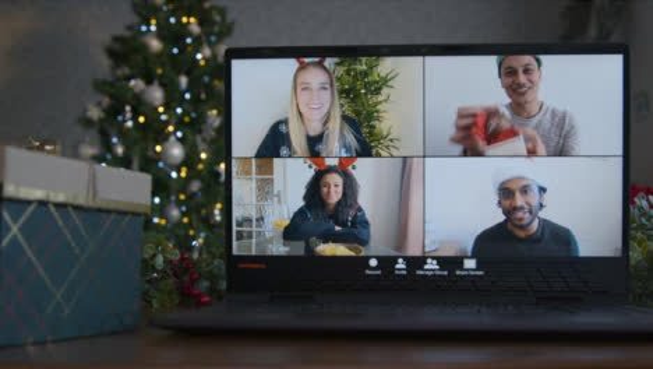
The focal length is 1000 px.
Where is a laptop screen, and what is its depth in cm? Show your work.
Pixel: (423, 160)
Edge pixels: (228, 171), (624, 151)
Span in the image = sqrt((624 - 228)^2 + (171 - 151)^2) = 397 px
Real span: about 35.3 cm
Distance from the camera = focal length * real span / span in the image = 1000 * 35.3 / 397 = 88.9 cm
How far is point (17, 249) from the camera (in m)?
0.681
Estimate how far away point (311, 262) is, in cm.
88.4
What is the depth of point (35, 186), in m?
0.688
